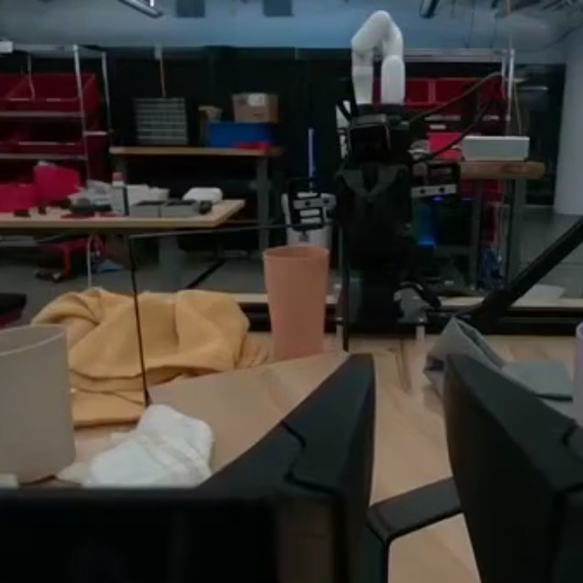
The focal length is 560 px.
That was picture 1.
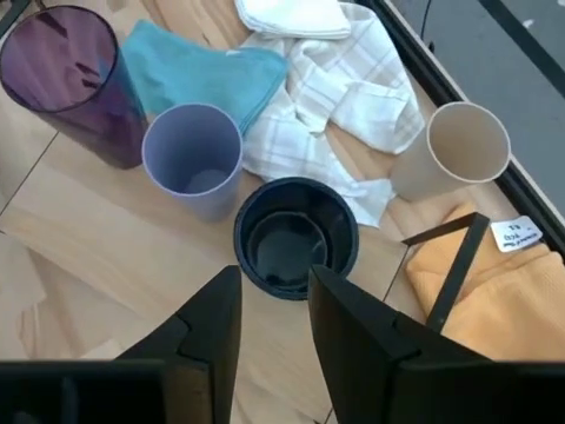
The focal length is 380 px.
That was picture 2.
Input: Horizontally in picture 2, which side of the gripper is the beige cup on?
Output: right
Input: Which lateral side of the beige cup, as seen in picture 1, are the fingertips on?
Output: right
